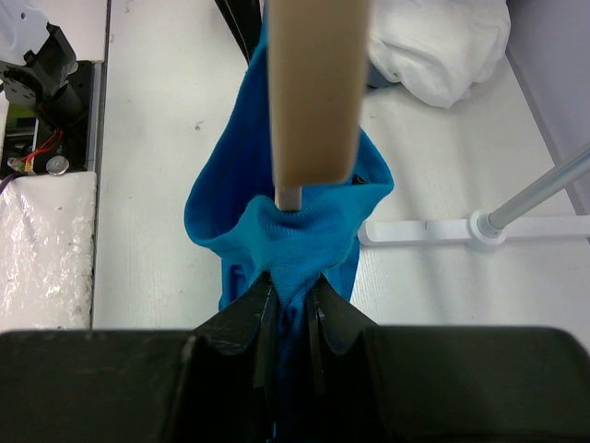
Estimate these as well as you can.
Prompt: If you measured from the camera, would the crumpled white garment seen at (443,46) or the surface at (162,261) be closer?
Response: the surface at (162,261)

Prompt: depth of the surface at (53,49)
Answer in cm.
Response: 42.5 cm

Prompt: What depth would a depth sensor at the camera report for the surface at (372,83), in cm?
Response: 58.3 cm

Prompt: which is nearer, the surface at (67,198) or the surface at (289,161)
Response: the surface at (289,161)

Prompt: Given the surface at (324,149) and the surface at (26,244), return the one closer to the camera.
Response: the surface at (324,149)

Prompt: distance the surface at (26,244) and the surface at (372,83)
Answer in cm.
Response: 54.9 cm

